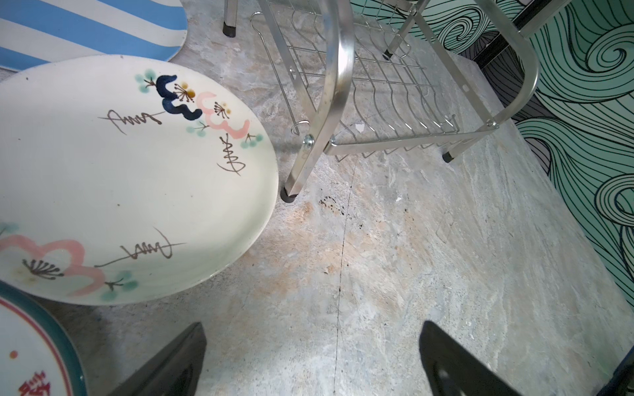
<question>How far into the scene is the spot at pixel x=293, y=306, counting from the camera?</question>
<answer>19.1 cm</answer>
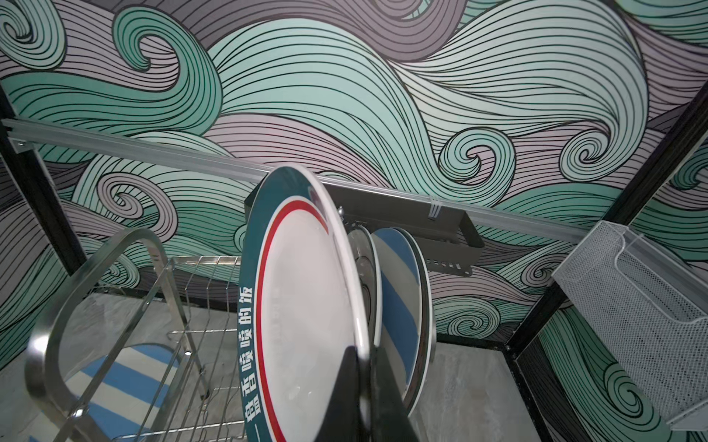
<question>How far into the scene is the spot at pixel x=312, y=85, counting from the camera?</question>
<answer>43.4 cm</answer>
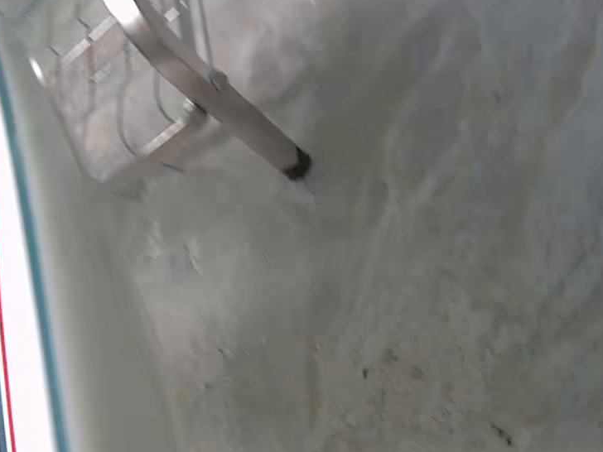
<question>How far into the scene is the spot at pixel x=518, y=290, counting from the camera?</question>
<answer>24.7 cm</answer>
